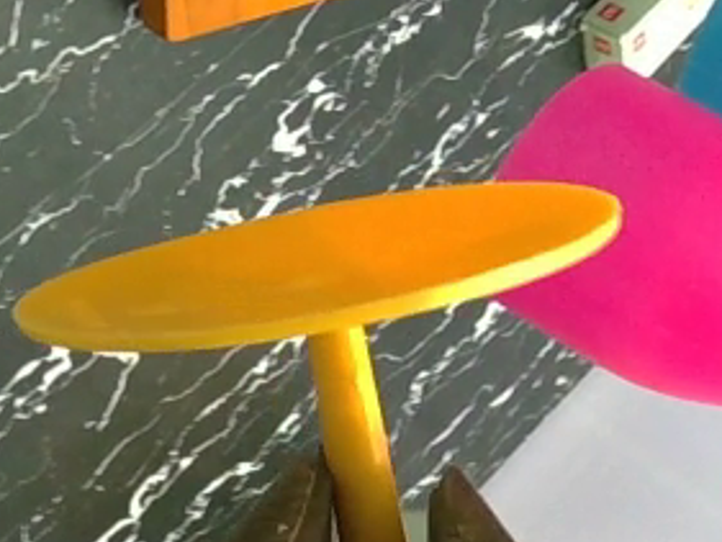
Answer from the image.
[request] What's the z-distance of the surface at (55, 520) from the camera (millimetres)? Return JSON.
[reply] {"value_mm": 514}
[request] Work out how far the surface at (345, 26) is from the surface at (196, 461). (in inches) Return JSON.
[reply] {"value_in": 10}
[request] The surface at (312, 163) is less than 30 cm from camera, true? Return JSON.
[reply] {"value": false}
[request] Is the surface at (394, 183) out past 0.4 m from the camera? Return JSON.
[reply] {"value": true}
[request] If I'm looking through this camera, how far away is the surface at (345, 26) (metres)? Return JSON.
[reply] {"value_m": 0.48}
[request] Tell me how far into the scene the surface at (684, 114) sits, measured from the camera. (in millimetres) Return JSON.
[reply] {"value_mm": 274}
